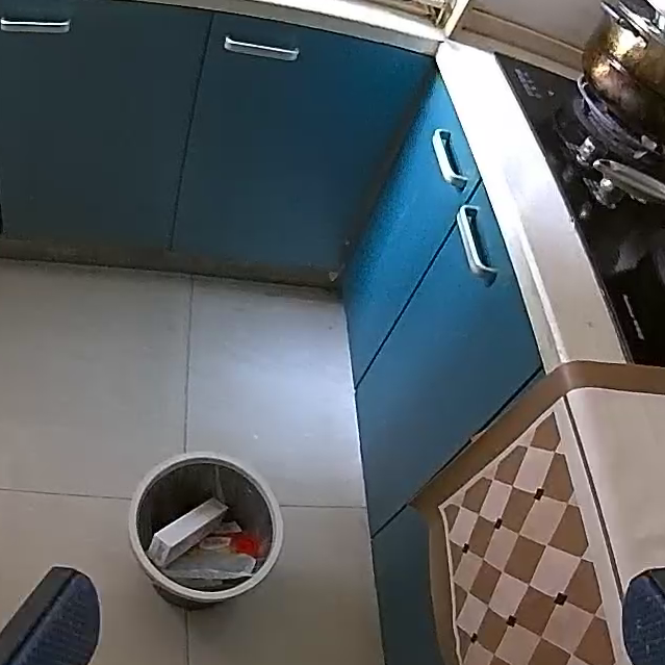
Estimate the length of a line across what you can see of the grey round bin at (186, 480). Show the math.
True size ≈ 26.0 cm
Edges: (170, 459), (239, 595)
Apparent size = √((239 − 170)² + (595 − 459)²) = 153 px
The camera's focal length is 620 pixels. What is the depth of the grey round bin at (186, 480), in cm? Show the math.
Distance = focal length × true size ÷ apparent size = 620 × 26.0 ÷ 153 = 105.4 cm
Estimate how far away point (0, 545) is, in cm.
106.2
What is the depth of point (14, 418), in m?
1.21
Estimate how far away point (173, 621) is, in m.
1.10
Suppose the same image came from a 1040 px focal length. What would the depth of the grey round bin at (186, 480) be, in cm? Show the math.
Distance = focal length × true size ÷ apparent size = 1040 × 26.0 ÷ 153 = 176.7 cm
